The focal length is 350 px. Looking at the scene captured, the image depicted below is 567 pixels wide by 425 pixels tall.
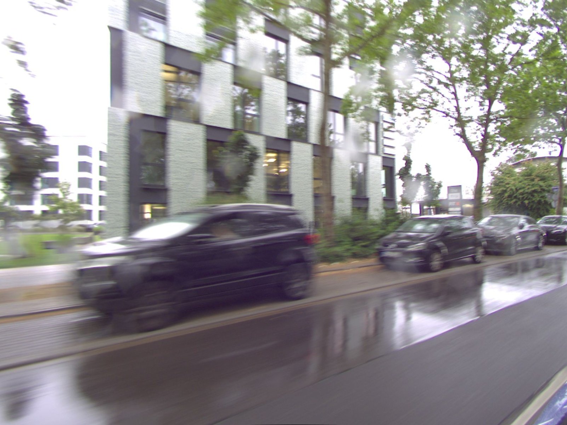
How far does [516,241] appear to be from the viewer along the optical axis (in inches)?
488

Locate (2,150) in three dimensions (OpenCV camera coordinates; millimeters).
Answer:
(-8919, -1908, 11480)

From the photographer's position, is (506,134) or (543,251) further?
(506,134)

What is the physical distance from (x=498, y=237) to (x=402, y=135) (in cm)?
756

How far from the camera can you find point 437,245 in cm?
887

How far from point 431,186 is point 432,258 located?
69.1 feet

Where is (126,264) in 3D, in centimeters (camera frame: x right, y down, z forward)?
(-193, 62, 441)

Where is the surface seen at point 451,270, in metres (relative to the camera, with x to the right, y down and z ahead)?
(4.41, 1.45, 9.09)

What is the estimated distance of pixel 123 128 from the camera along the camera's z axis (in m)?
17.0

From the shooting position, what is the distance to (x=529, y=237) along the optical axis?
43.1 feet

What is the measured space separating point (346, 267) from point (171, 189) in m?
11.8

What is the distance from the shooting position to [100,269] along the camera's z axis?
4463 millimetres

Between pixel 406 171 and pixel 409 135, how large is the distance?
31.1ft

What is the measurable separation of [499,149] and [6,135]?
2684 centimetres

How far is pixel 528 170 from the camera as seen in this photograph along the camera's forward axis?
42.2 meters

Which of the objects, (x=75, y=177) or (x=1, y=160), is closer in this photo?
(x=1, y=160)

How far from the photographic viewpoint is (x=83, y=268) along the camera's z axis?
4.48 meters

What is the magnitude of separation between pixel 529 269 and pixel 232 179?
13.0m

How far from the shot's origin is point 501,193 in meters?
44.3

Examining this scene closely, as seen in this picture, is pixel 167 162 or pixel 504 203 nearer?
pixel 167 162

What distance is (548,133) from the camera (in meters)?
20.9

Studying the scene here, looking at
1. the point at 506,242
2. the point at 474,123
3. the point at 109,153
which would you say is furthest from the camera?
the point at 474,123

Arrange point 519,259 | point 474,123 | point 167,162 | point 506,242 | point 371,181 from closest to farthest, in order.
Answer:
point 519,259, point 506,242, point 167,162, point 474,123, point 371,181
